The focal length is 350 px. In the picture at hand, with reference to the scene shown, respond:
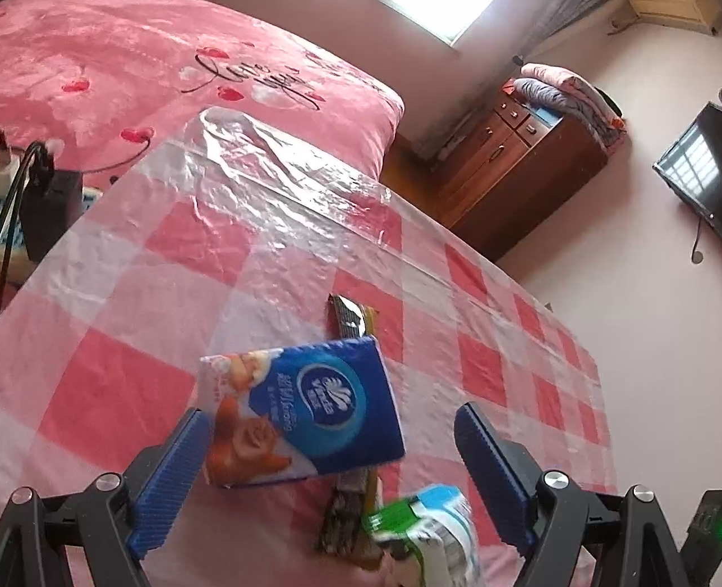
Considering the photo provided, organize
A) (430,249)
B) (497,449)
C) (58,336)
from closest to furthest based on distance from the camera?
(497,449) → (58,336) → (430,249)

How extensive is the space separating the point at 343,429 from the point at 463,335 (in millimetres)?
182

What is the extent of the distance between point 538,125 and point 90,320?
167.3 cm

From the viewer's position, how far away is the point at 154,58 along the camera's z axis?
1.521 feet

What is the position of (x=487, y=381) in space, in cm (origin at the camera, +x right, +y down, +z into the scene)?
(10.2, 6.8, 25.5)

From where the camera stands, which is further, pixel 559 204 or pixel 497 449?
pixel 559 204

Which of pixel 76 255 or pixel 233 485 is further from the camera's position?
pixel 76 255

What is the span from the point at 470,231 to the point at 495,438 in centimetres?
159.0

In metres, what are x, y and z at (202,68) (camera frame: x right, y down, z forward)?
(-0.295, -0.448, 0.514)

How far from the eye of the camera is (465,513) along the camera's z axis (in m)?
0.132

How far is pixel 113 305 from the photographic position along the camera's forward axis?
0.128 metres

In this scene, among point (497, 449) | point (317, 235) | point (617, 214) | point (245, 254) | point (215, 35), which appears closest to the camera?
point (497, 449)

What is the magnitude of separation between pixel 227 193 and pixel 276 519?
197mm

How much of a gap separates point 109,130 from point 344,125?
460 mm

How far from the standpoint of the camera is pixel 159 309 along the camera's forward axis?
142 mm

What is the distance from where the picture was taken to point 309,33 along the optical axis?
6.133 feet

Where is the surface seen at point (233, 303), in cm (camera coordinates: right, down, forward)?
(-6.6, 0.4, 16.9)

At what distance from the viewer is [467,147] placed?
193.9 centimetres

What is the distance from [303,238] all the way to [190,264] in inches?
3.32

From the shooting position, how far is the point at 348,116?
70.6cm

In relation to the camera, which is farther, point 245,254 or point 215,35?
point 215,35

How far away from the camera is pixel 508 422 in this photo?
0.243 meters

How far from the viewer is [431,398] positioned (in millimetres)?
210
